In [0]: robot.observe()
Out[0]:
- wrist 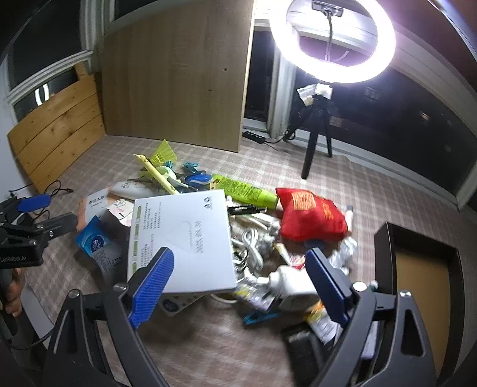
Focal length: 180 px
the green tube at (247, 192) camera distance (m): 0.344
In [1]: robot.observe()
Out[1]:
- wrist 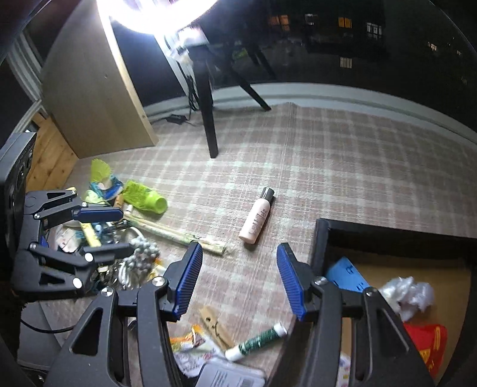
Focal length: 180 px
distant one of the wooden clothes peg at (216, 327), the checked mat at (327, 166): checked mat
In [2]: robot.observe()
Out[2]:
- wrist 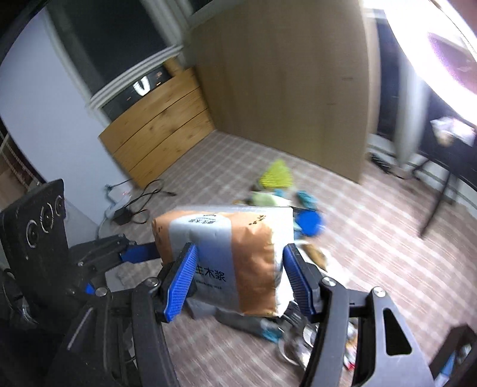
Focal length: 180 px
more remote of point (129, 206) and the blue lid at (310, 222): point (129, 206)
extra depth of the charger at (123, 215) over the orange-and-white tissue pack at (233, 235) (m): 0.420
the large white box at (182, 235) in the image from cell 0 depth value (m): 0.183
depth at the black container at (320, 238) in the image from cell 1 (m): 0.152
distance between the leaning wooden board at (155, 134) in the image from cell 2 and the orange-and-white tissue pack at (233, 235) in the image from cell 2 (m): 0.623
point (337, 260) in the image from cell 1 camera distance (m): 0.175
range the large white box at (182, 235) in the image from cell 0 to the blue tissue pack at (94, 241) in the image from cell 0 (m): 0.193
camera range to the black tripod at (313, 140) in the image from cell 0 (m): 0.365
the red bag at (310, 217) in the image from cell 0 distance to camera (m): 0.256
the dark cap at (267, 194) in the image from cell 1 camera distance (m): 0.227
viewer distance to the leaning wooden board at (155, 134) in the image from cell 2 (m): 0.591
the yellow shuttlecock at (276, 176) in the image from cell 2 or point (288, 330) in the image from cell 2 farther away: yellow shuttlecock at (276, 176) in the image from cell 2
